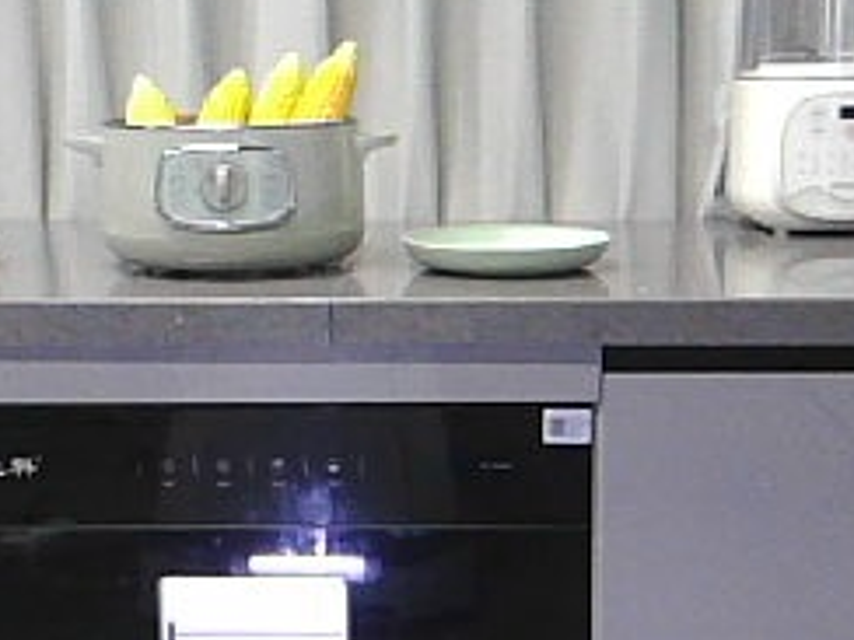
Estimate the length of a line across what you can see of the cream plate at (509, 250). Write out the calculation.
Actual size ~ 18.0 cm
Edges: (407, 250), (603, 250)
Size in pixels = 603 - 407 = 196 px
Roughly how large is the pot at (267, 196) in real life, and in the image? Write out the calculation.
Actual size ~ 23.8 cm
Edges: (100, 198), (363, 195)
Size in pixels = sqrt((363 - 100)**2 + (198 - 195)**2) = 263 px
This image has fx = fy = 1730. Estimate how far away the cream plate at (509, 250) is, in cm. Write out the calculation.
Depth = focal length * actual size / size in pixels = 1730 * 18.0 / 196 = 158.9 cm
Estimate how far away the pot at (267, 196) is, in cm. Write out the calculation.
Depth = focal length * actual size / size in pixels = 1730 * 23.8 / 263 = 156.6 cm
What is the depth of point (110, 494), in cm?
149.9
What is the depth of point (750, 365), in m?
1.469
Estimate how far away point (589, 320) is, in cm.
145.2
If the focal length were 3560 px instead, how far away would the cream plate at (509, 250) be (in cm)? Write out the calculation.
Depth = focal length * actual size / size in pixels = 3560 * 18.0 / 196 = 326.9 cm
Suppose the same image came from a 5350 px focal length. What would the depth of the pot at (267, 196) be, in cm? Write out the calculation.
Depth = focal length * actual size / size in pixels = 5350 * 23.8 / 263 = 484.1 cm
